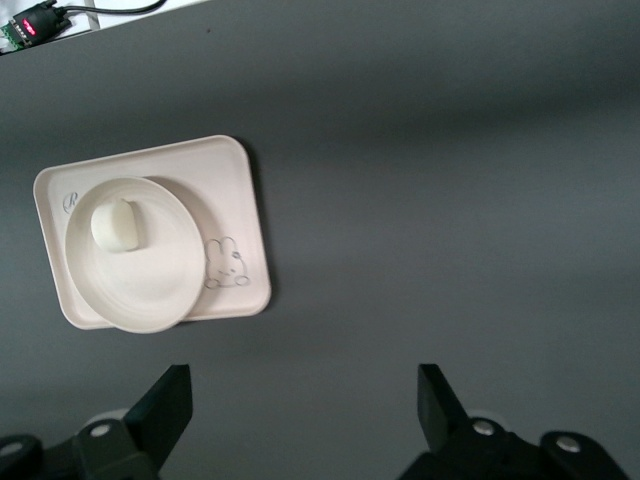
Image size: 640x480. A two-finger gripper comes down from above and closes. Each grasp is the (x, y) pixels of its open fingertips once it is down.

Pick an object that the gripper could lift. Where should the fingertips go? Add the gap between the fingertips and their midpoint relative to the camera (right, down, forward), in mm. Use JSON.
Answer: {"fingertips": [[111, 191], [125, 261]], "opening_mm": 89, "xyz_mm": [-257, -18, 483]}

